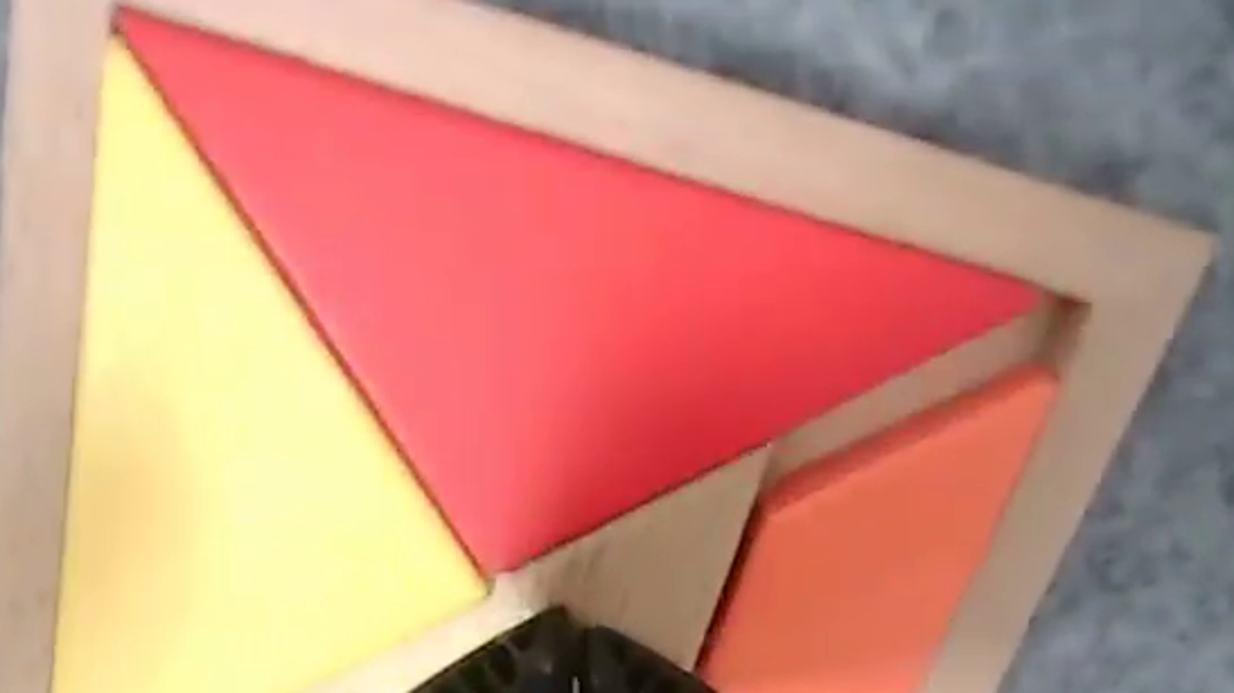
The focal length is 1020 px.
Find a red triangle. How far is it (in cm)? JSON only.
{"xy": [574, 326], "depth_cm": 10.9}
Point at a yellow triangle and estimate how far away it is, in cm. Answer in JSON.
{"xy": [258, 545], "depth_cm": 12.1}
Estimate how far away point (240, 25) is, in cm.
10.0
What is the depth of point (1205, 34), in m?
0.104
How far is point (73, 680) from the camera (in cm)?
12.9
